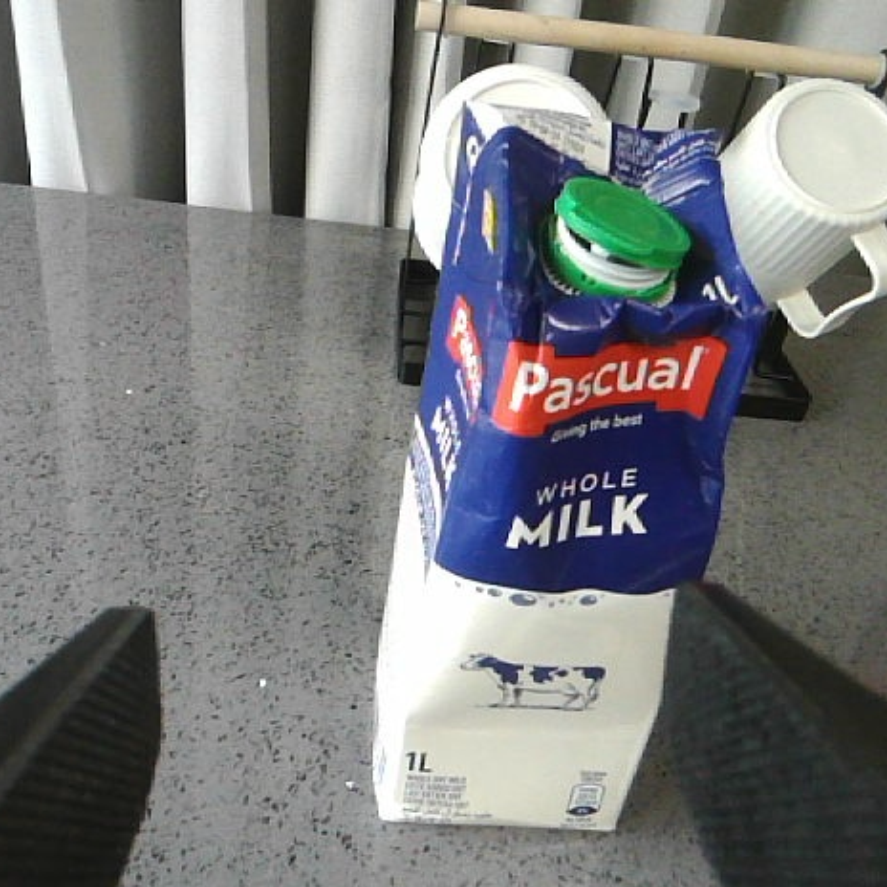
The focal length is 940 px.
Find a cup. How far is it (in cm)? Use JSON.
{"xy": [821, 167], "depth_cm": 41.9}
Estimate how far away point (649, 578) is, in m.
0.23
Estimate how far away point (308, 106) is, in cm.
66.1
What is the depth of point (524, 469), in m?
0.20
